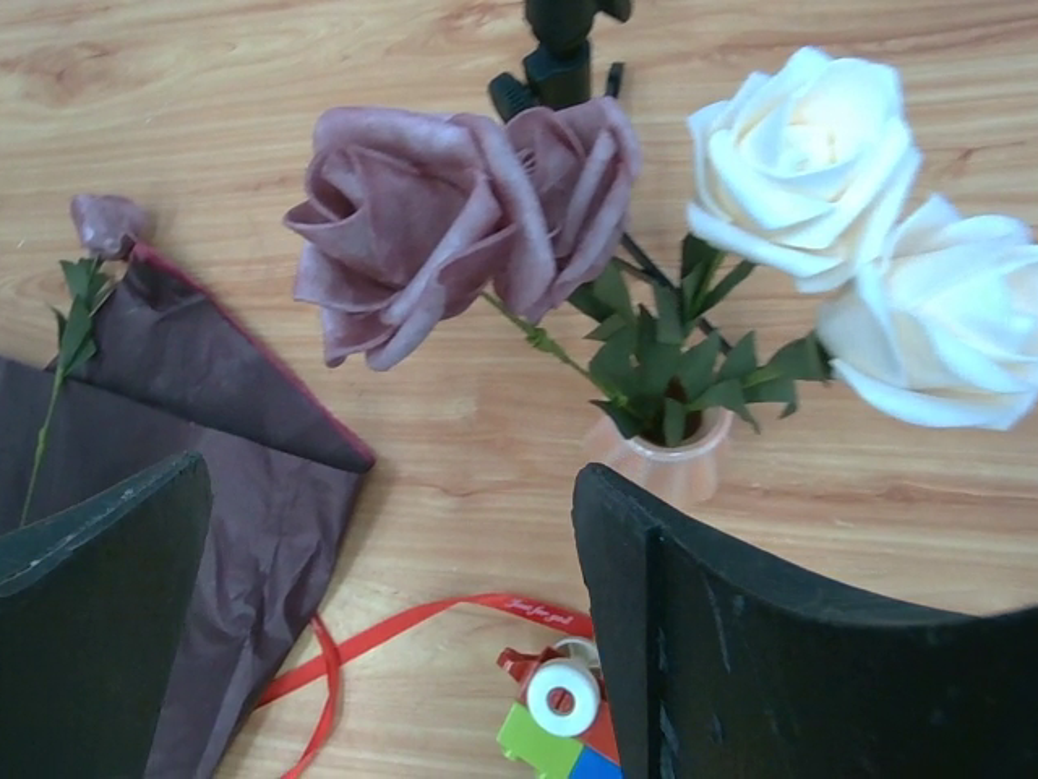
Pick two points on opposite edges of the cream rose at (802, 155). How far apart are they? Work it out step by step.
True size ~ 4.5 cm
Endpoints: (708, 106), (901, 208)
Size in the image = sqrt((901 - 708)**2 + (208 - 106)**2) = 218 px
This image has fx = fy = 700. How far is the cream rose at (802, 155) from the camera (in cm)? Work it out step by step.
Depth = focal length * true size / size in the image = 700 * 4.5 / 218 = 14.4 cm
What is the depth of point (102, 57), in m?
0.519
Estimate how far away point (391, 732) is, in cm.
33.9
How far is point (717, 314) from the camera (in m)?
0.354
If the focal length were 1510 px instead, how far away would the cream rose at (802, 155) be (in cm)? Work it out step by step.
Depth = focal length * true size / size in the image = 1510 * 4.5 / 218 = 31.2 cm
